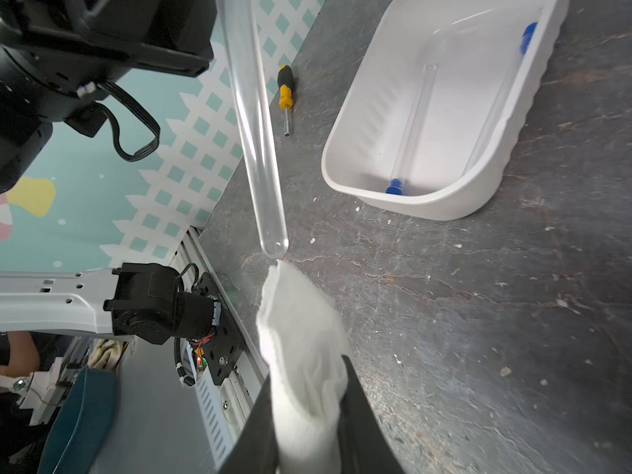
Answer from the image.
(1) camera to the spot at <72, 261> longer than camera to the spot at <569, 126>?
Solution: Yes.
(2) the spot at <44, 224> vs the spot at <309, 448>, which is further away
Tell me briefly.
Solution: The spot at <44, 224> is further.
(3) What is the true 3D distance from the spot at <454, 57> to the spot at <72, 261> in centimeters? Roughly is fine. Tell me briefly.
Solution: They're about 77 centimetres apart.
(4) Would the spot at <454, 57> be farther from the viewpoint than the spot at <337, 456>?
Solution: Yes.
(5) What's the depth to the spot at <433, 401> in centimeters? Roughly is fine. Tell me briefly.
Solution: It's roughly 21 centimetres from the lens.
(6) how far is it the spot at <569, 126> to the spot at <433, 401>
In centimeters, please. Roughly is fine. Tell me briefly.
Solution: roughly 22 centimetres
